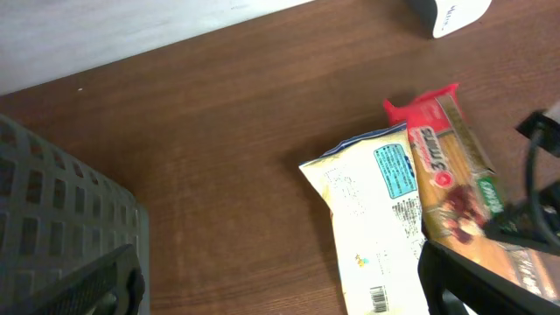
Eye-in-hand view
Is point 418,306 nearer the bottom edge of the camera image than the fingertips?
Yep
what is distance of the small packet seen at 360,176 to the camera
Around 32 cm
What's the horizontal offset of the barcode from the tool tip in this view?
11 cm to the right
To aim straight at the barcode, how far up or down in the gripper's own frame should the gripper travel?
19 cm down
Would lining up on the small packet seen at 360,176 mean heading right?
Yep
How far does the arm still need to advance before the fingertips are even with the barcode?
Around 14 cm
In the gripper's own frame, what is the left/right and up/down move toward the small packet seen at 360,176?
9 cm to the right / 9 cm down
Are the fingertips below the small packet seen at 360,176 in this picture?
Yep
